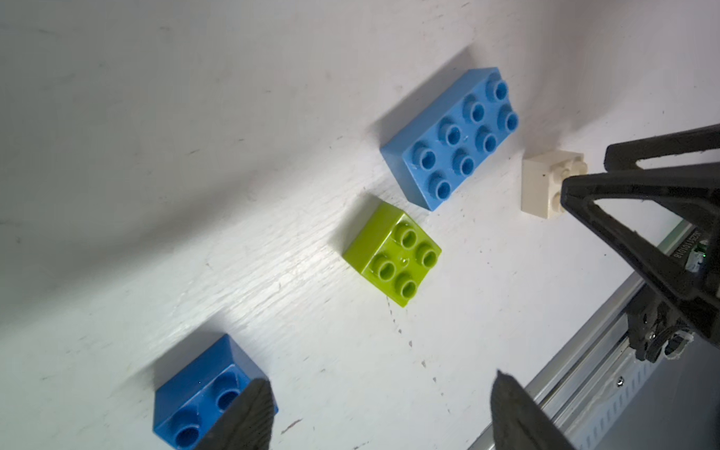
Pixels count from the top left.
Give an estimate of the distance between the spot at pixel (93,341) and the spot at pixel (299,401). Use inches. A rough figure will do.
Somewhere around 3 inches.
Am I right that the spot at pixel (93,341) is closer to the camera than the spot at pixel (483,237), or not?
yes
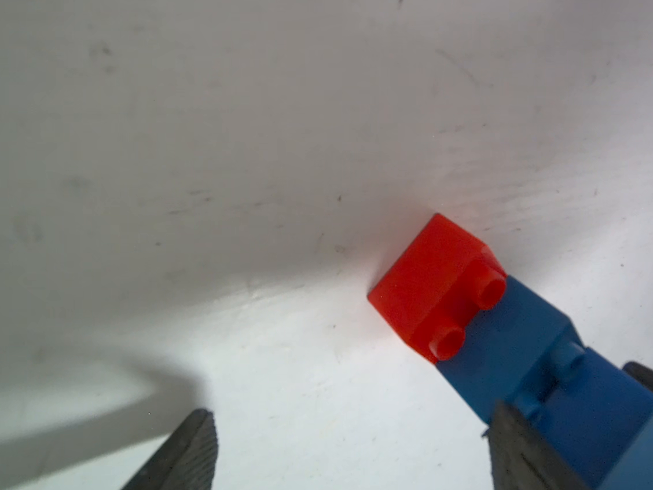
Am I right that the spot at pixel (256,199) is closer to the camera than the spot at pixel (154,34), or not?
no
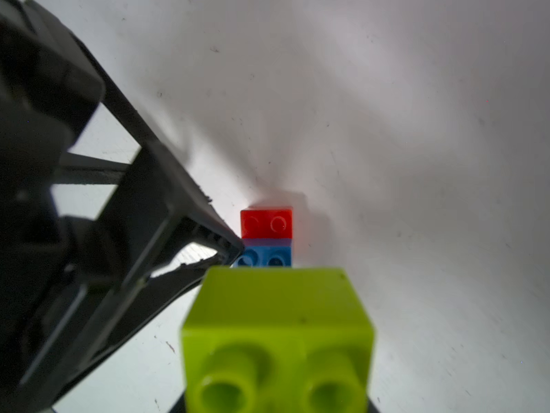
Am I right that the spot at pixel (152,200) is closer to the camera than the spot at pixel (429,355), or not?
yes
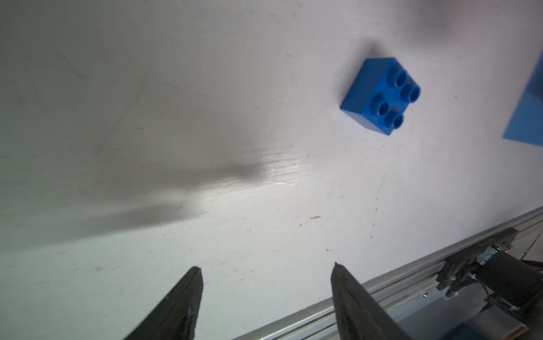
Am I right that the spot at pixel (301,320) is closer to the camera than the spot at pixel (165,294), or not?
no
